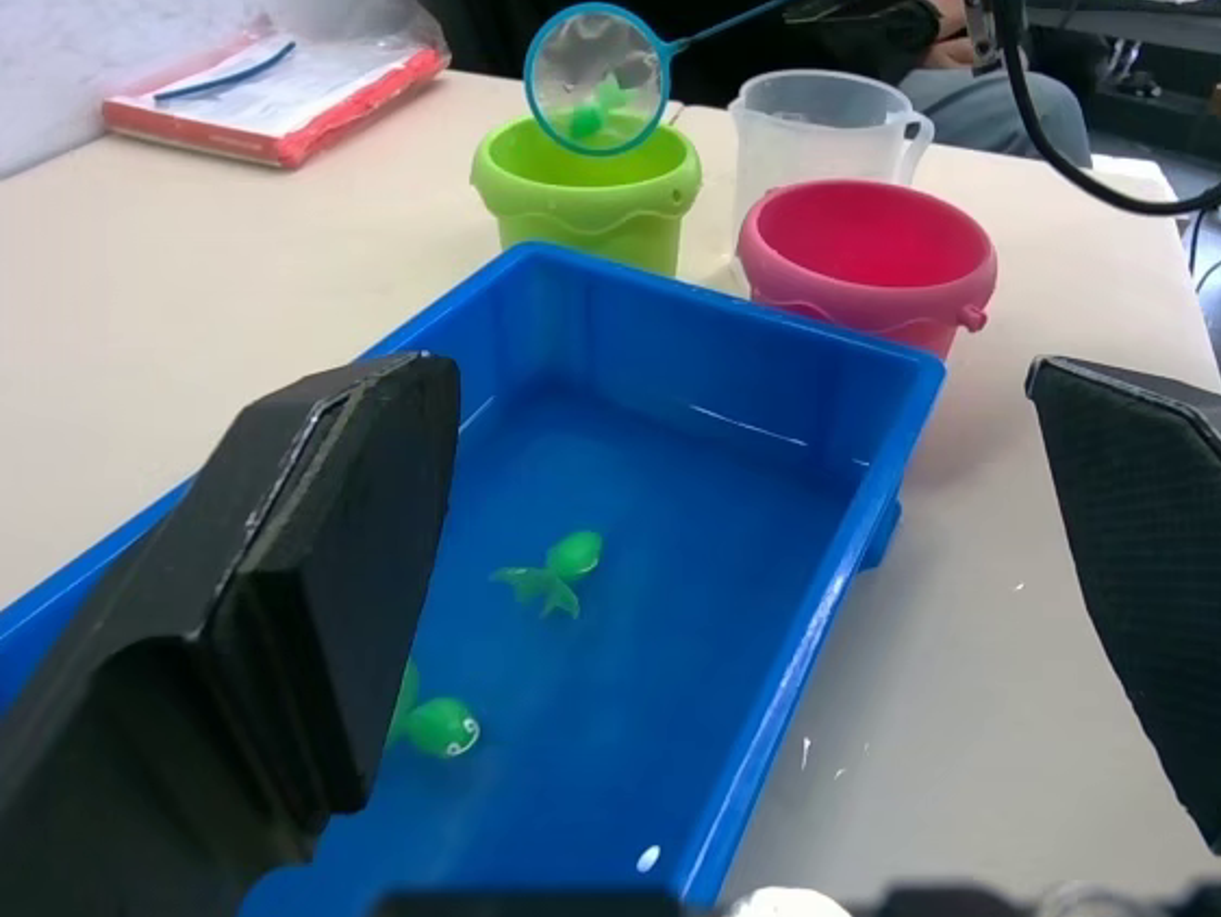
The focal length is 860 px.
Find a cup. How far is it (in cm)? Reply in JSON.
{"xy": [615, 209], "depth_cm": 42.1}
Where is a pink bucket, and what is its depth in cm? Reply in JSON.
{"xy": [880, 259], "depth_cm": 43.2}
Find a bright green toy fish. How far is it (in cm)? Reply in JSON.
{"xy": [572, 559], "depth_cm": 31.0}
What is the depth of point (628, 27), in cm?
42.0
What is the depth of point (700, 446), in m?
0.373
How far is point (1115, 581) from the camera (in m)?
0.082
